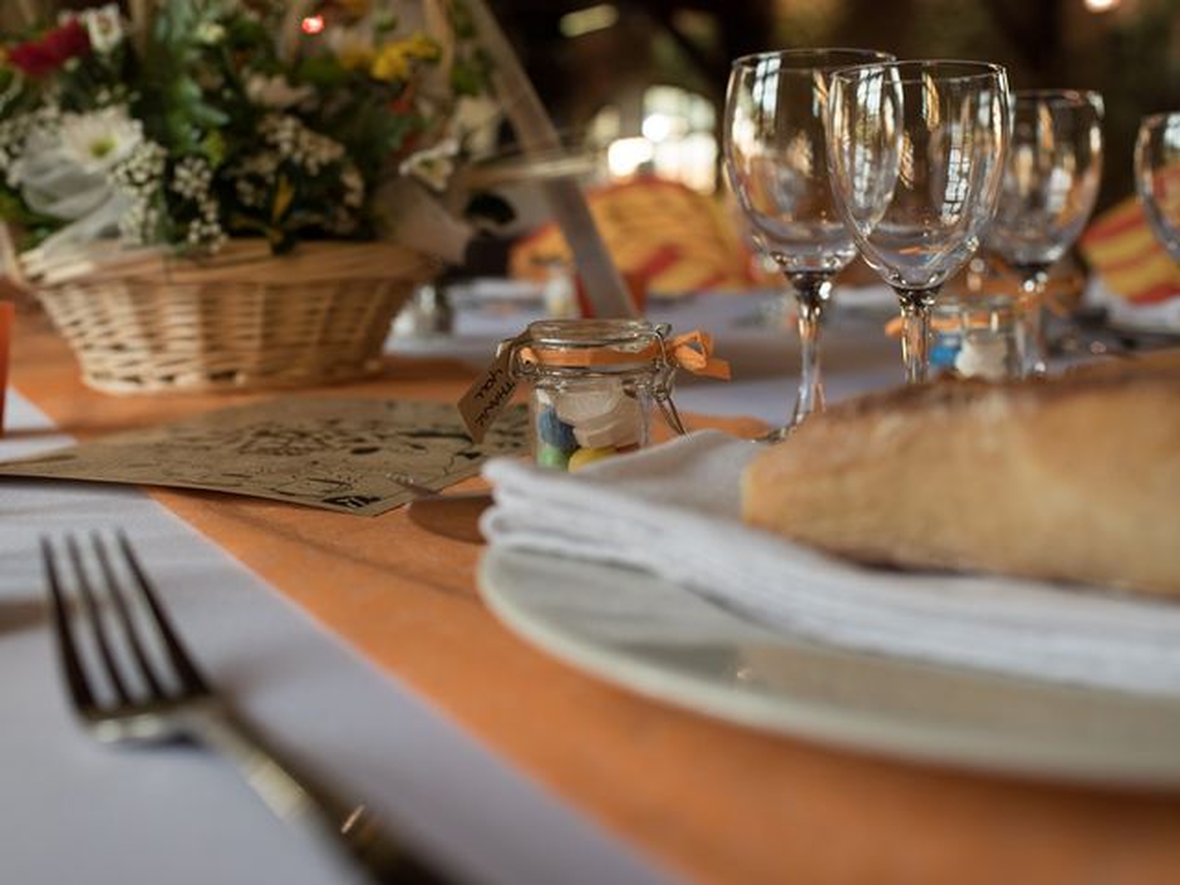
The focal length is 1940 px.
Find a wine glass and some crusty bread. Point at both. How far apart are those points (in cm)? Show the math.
Wine glass: pixel (790, 183), depth ≈ 71.5 cm
Crusty bread: pixel (994, 476), depth ≈ 48.0 cm
Gap across the image ≈ 10.7 cm
Depth gap = 71.5 − 48.0 = 23.5 cm
Distance = √(gap across the image² + depth gap²) = √(10.7² + 23.5²) = 25.8 cm
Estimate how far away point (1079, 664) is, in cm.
44.7
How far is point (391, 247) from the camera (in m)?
0.98
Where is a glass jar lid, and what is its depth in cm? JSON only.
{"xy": [594, 345], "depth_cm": 65.6}
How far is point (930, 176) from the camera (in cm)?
64.1
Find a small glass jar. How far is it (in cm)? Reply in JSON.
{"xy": [594, 388], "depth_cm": 66.4}
